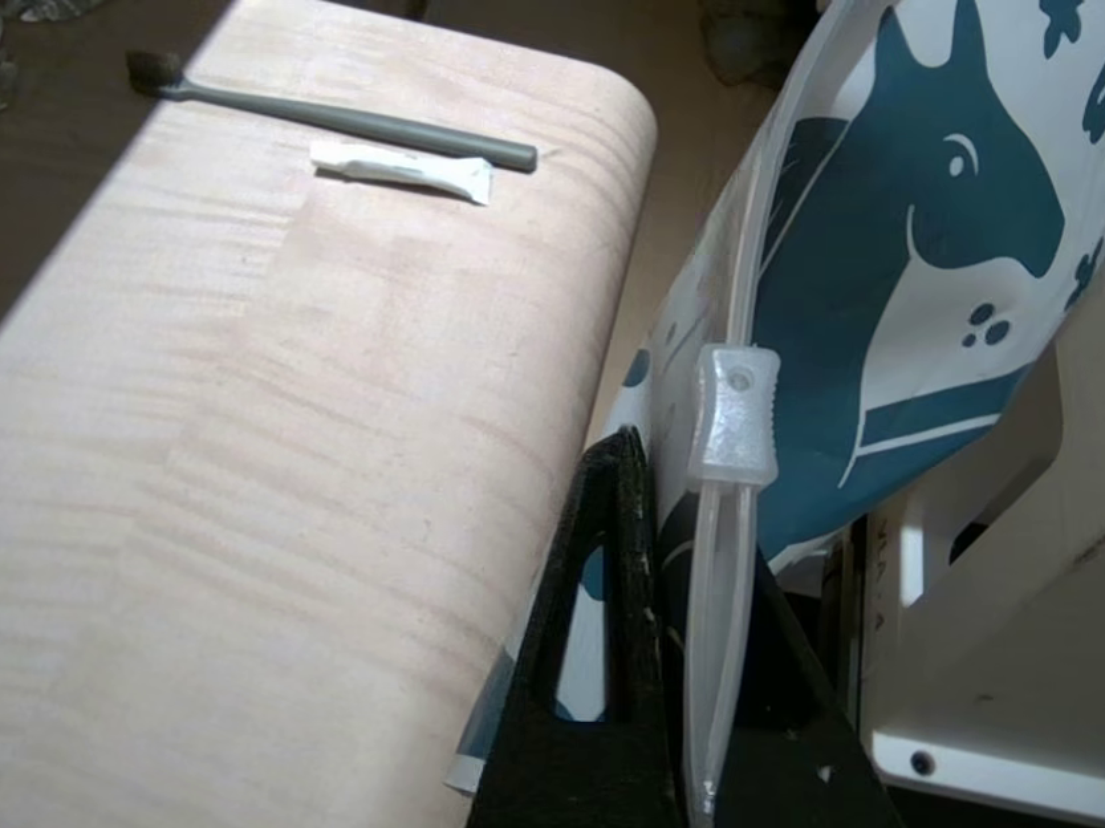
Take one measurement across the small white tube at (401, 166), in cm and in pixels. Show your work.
True size: about 7.5 cm
Edge pixels: (311, 149), (491, 183)
Size in pixels = sqrt((491 - 311)^2 + (183 - 149)^2) = 183 px
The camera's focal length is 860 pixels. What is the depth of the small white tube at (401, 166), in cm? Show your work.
Distance = focal length * true size / size in pixels = 860 * 7.5 / 183 = 35.2 cm
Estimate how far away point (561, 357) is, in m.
0.33
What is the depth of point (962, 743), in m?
0.40
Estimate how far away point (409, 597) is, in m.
0.27
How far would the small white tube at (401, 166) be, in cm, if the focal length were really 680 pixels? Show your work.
Distance = focal length * true size / size in pixels = 680 * 7.5 / 183 = 27.9 cm
